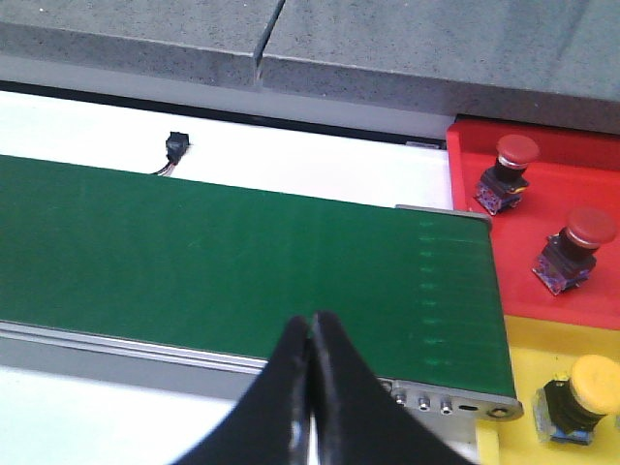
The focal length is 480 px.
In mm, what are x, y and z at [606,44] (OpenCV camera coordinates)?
(345, -204, 553)

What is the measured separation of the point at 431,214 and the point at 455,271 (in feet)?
0.185

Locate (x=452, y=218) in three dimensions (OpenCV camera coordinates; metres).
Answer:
(0.119, -0.002, 0.389)

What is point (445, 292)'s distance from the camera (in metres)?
0.343

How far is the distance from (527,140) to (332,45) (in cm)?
22.3

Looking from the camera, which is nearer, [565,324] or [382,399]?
[382,399]

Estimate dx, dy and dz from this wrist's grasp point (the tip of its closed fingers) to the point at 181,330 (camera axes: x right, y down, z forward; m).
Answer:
(-0.084, 0.039, 0.193)

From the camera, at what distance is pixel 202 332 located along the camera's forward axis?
1.016ft

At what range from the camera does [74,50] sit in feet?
1.722

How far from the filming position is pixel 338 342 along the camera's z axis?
0.316 feet

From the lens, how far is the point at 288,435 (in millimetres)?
67

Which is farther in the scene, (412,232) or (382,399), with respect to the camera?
(412,232)

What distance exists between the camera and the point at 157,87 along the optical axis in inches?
21.97

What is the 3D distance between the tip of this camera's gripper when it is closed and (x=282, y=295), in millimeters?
217

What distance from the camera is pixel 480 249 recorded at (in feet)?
1.215

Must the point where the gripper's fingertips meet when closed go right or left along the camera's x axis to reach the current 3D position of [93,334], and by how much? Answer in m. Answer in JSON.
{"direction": "left", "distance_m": 0.139}

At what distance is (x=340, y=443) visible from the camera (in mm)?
65

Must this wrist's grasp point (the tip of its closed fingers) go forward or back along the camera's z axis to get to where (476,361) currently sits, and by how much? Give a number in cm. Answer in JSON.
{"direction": "forward", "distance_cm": 19.2}

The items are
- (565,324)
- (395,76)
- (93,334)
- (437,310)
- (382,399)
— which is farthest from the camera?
(395,76)

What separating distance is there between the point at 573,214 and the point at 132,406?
37.1 cm

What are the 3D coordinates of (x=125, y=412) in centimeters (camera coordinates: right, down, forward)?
(-13.0, 13.6, 34.4)

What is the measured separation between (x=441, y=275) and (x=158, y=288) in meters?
0.203

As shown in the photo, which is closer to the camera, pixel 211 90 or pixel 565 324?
pixel 565 324

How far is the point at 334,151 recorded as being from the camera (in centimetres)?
54.9

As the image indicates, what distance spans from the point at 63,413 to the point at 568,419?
1.130 feet

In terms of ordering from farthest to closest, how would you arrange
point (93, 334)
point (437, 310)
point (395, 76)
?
point (395, 76)
point (437, 310)
point (93, 334)

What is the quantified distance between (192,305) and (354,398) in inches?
10.30
